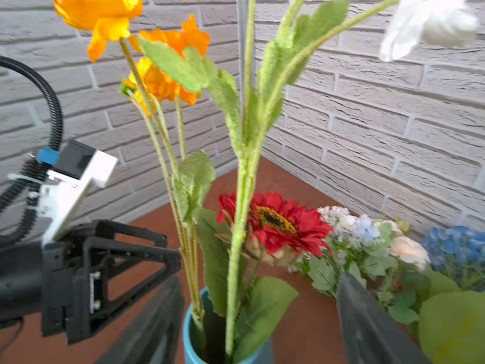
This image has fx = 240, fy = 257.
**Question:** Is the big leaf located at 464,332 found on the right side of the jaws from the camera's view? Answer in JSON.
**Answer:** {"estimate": true}

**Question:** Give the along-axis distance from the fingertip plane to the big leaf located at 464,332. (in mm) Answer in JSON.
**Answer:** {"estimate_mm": 123}

